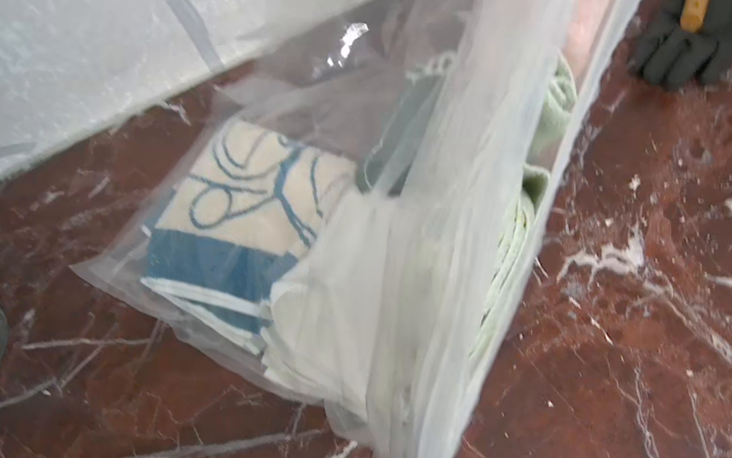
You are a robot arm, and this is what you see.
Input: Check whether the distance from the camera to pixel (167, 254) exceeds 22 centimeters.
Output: yes
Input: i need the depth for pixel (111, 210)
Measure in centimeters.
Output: ~59.4 centimeters
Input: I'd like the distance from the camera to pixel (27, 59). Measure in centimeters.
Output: ~61.0 centimeters
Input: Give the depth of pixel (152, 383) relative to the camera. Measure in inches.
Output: ~19.1 inches
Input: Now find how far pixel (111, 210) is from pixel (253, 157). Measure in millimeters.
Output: ~188 millimeters
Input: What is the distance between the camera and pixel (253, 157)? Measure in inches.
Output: ~20.9 inches
